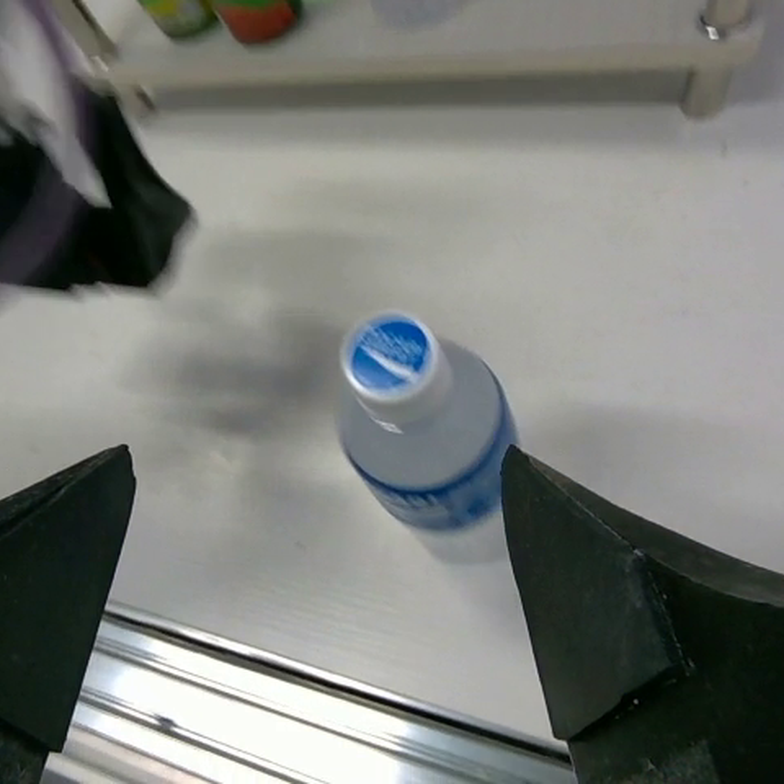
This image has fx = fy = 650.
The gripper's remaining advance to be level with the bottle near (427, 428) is 0.040 m.
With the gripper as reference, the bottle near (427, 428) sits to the right.
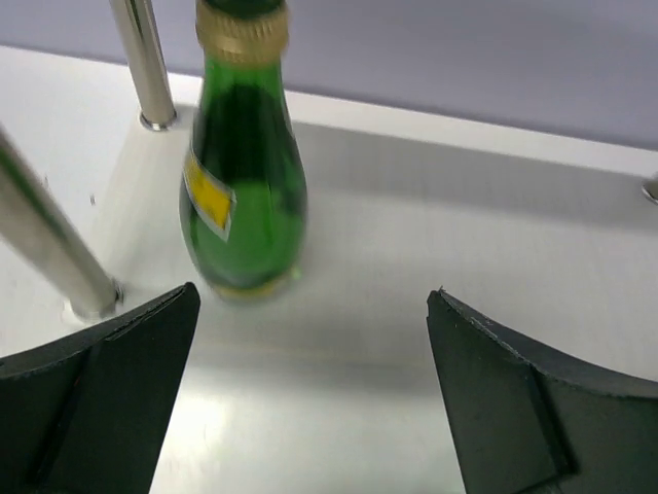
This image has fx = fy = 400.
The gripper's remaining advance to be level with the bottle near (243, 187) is 0.046 m.
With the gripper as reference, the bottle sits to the left.
